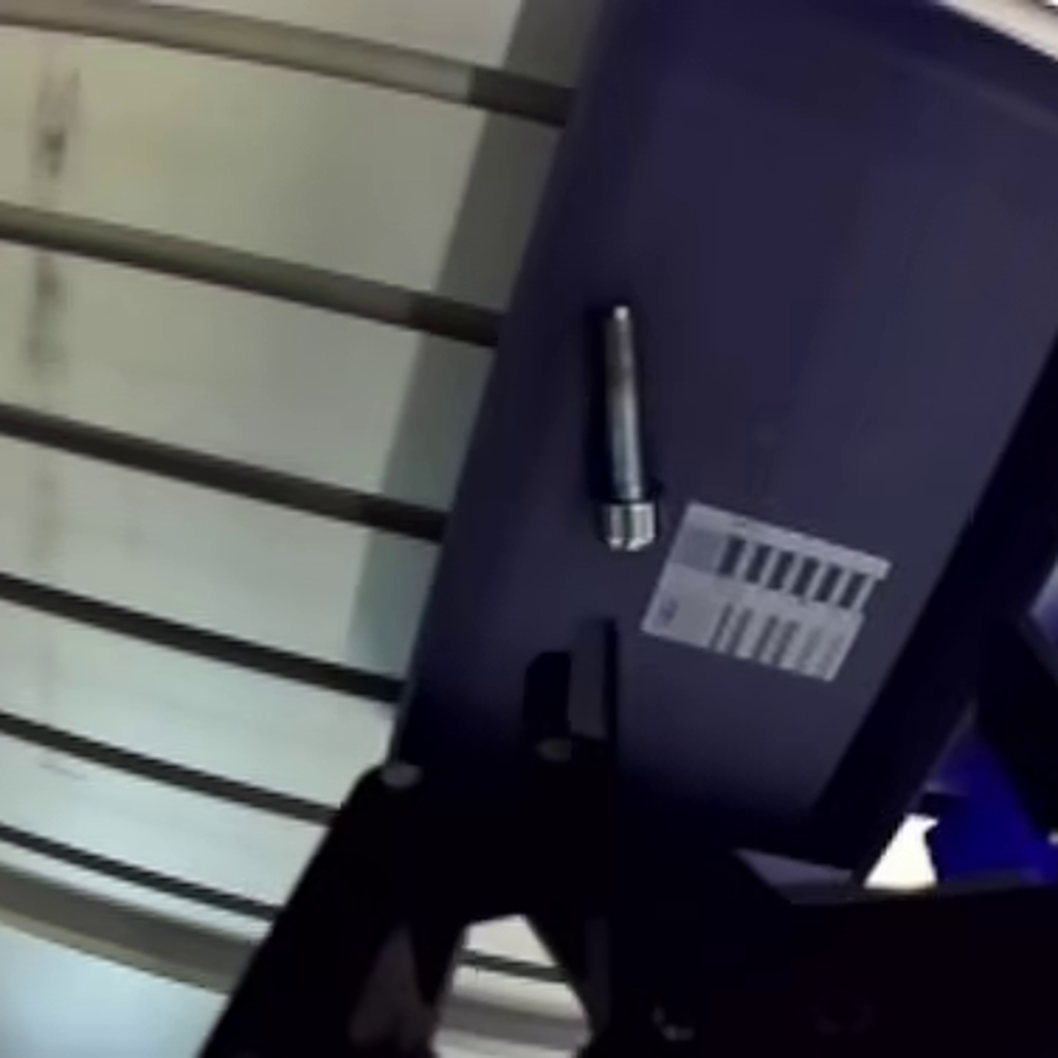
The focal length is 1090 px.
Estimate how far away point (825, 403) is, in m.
0.227
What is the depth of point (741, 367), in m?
0.223
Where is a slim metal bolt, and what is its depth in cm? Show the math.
Location: (626, 513)
Endpoints: (606, 323), (632, 549)
Size in the image = √((632 − 606)² + (549 − 323)²) = 227 px
Physical size ≈ 4.7 cm
Depth = focal length × physical size / size in the image = 1090 × 4.7 / 227 = 22.6 cm
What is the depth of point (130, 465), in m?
0.241
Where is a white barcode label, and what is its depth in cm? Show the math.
Location: (763, 589)
Endpoints: (664, 567), (862, 623)
Size in the image = √((862 − 664)² + (623 − 567)²) = 206 px
Physical size ≈ 5.0 cm
Depth = focal length × physical size / size in the image = 1090 × 5.0 / 206 = 26.5 cm
